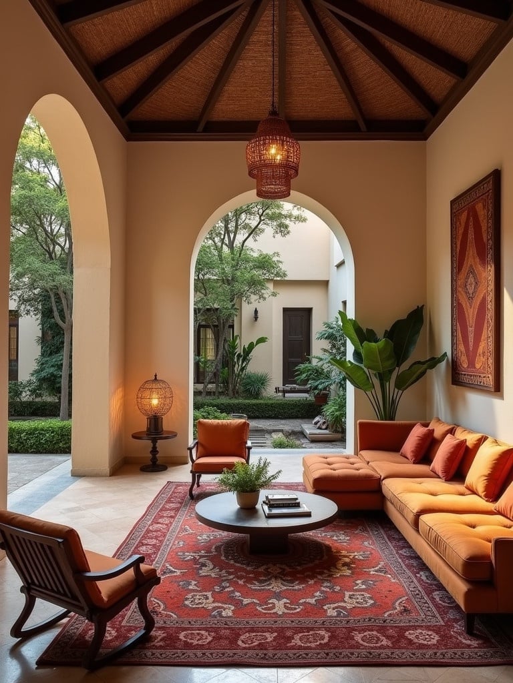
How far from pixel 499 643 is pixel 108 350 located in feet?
17.3

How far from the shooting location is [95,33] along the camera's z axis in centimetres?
541

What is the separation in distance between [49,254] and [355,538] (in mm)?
8312

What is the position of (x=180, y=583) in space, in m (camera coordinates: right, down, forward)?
(-0.52, 1.67, 3.84)

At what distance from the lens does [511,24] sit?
4824mm

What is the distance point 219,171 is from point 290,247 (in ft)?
24.7

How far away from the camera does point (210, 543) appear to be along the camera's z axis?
15.3 ft

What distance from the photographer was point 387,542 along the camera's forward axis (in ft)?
15.4

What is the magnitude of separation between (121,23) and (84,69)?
2.08 feet

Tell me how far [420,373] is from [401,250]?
192cm

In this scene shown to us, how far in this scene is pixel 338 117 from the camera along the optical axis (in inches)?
294

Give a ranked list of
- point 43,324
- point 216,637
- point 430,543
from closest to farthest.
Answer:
point 216,637, point 430,543, point 43,324

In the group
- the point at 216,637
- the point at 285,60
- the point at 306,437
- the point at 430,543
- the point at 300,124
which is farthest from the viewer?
the point at 306,437

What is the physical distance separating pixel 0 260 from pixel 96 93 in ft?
10.00

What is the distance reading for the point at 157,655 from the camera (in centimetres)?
290

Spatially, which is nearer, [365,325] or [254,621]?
[254,621]

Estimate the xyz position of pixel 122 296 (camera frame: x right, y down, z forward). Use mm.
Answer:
(-1830, -616, 7578)

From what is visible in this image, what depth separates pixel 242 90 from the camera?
6.88 metres

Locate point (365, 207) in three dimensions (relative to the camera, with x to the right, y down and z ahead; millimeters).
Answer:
(1496, -1846, 7645)

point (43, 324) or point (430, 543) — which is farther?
point (43, 324)

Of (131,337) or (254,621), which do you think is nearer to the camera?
(254,621)

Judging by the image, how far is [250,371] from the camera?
15.0 m

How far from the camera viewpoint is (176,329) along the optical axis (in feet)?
25.3
